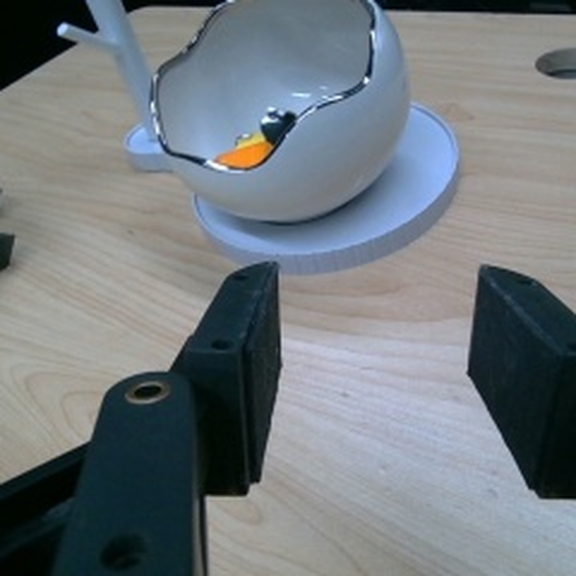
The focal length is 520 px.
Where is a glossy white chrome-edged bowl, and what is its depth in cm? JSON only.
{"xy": [289, 73], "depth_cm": 31.9}
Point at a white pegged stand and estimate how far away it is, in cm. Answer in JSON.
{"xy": [114, 39], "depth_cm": 33.5}
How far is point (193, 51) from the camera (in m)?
0.297
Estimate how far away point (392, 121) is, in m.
0.251
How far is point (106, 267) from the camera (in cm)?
31.9
